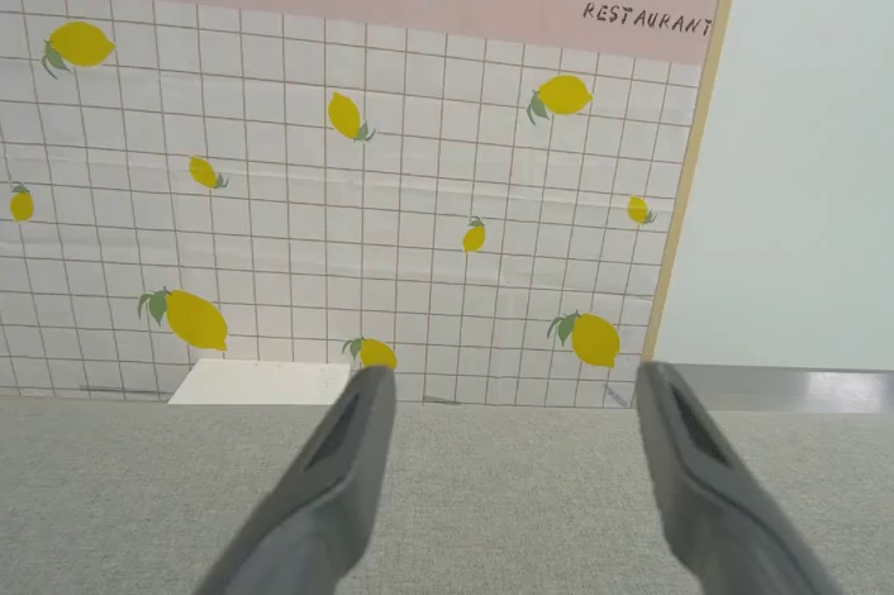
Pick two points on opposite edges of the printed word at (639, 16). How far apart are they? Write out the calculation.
Physical size ≈ 16.9 cm
Endpoints: (584, 9), (710, 26)
Apparent size = √((710 - 584)² + (26 - 9)²) = 127 px
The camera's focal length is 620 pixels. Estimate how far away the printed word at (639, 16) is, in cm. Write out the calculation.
Distance = focal length · physical size / apparent size = 620 · 16.9 / 127 = 82.5 cm
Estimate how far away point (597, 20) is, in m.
0.788
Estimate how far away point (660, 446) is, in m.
0.097
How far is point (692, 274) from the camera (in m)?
1.138
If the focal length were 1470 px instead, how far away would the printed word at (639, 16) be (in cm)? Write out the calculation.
Distance = focal length · physical size / apparent size = 1470 · 16.9 / 127 = 195.6 cm
